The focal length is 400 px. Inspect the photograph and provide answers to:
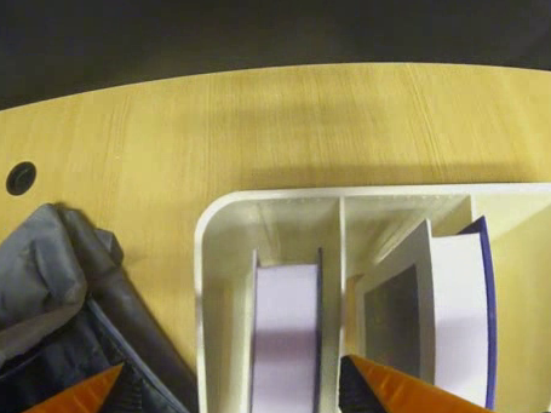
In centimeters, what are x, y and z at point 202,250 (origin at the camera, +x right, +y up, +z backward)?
(-4.3, -2.9, -22.5)

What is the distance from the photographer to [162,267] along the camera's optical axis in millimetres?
418

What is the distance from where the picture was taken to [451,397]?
105mm

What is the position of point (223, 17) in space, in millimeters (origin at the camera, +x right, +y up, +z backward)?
(-50, 233, -372)

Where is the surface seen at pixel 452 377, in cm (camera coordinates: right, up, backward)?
(7.8, -8.1, -13.9)

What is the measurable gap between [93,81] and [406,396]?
530 mm

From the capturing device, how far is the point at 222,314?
0.275 meters

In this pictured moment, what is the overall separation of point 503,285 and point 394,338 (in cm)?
17.6

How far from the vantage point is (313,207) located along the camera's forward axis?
0.772 ft

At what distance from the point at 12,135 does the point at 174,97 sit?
11.44 inches

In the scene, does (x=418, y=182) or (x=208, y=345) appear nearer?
(x=208, y=345)

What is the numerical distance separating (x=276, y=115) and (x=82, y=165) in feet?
0.879

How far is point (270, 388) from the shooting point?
5.73 inches

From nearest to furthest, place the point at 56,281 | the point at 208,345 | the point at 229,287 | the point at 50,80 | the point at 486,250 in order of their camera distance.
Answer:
the point at 486,250, the point at 208,345, the point at 229,287, the point at 56,281, the point at 50,80

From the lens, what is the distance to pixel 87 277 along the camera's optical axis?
37.5 cm

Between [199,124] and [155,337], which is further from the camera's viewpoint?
[199,124]

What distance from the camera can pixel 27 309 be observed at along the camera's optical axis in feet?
1.116

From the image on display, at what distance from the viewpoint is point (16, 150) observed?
500 mm

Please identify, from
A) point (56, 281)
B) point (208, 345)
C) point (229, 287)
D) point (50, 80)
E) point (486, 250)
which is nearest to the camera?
point (486, 250)

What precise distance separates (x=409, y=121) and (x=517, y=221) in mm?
224

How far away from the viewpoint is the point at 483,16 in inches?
14.25

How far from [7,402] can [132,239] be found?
0.923ft
